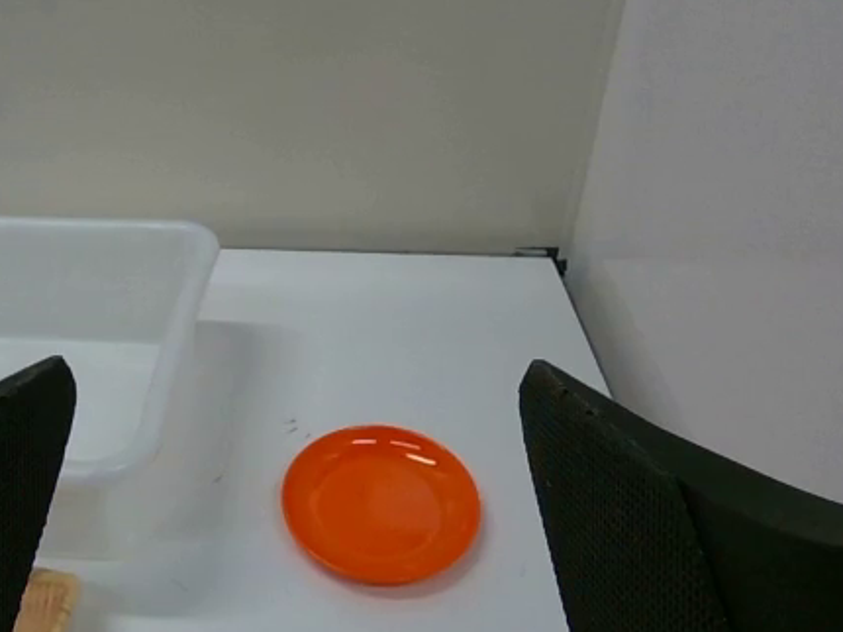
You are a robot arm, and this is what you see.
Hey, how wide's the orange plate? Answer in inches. 5.9
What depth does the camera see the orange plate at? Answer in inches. 23.5
